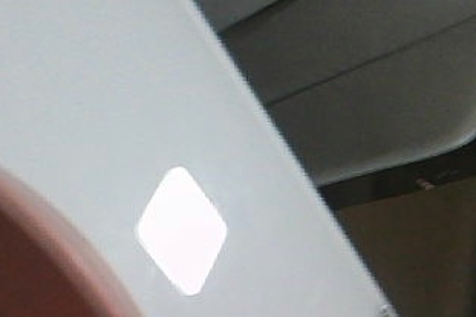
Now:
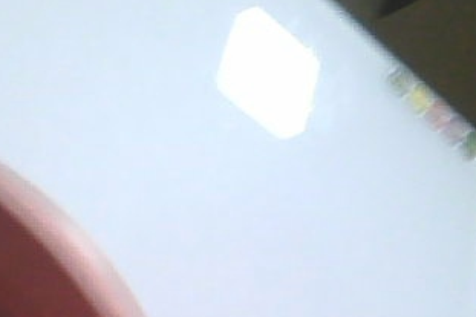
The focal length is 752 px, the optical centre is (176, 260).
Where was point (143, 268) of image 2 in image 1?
out of view
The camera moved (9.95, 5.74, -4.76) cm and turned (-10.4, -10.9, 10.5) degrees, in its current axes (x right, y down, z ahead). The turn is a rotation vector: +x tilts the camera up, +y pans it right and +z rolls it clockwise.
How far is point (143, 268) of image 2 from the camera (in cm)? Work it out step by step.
In image 1: out of view, so can't triangulate
Depth by eye ~ 47.1 cm
